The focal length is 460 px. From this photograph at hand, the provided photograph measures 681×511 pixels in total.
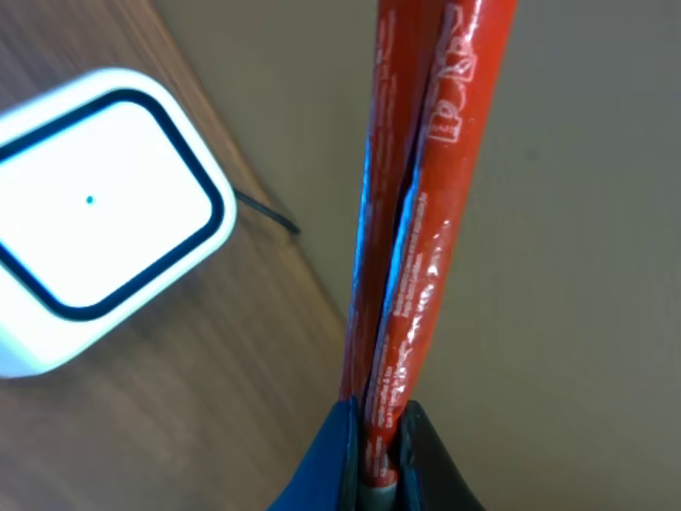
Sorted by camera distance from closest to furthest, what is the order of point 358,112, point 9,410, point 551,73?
point 551,73 < point 9,410 < point 358,112

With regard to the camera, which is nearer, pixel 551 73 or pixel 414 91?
pixel 414 91

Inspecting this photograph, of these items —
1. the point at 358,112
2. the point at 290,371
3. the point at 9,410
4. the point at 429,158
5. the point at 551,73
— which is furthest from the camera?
the point at 290,371

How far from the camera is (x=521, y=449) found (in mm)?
415

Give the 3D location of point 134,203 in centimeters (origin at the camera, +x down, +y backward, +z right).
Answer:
(-2.2, -20.5, -8.8)

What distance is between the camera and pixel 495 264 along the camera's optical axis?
0.979ft

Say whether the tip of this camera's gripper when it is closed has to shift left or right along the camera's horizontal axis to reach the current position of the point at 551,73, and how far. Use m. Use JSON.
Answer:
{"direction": "right", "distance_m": 0.093}

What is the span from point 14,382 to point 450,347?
0.285 m

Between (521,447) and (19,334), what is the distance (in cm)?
39.7

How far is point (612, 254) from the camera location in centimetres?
25.1

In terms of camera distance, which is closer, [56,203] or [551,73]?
[56,203]

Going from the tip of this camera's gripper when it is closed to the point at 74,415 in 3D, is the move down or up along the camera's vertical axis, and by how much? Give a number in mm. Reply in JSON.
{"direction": "down", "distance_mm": 50}

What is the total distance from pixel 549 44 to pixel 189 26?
0.734 ft

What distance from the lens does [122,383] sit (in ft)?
0.900

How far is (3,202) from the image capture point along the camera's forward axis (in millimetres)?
179

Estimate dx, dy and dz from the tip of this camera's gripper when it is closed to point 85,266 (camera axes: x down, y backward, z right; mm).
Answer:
(-30, -103, -112)

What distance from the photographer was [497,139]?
0.808 feet

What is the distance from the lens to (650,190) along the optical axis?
0.220m

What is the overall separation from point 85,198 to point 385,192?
165mm

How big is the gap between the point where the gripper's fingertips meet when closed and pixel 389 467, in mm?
14

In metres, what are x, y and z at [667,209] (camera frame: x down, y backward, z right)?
(-0.024, -0.221, 0.167)

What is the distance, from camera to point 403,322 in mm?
71

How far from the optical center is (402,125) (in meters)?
0.067

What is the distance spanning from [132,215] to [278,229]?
17.5 centimetres

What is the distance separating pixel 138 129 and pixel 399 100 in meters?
0.168

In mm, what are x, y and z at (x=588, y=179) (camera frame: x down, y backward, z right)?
(-40, -233, 132)
